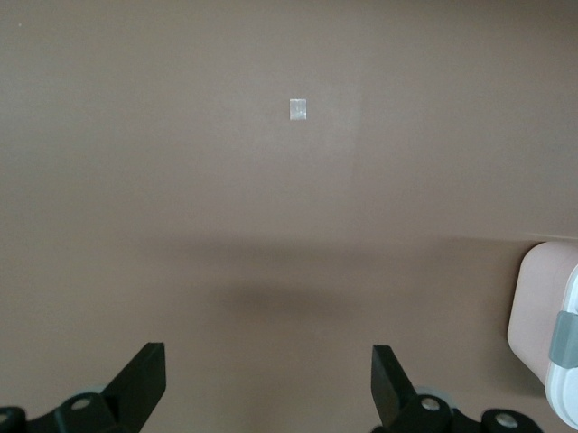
the box near column 546, row 311 ahead of fingertips along the gripper's axis	274 millimeters
the box near column 546, row 311 side relative to gripper (left/right)	right
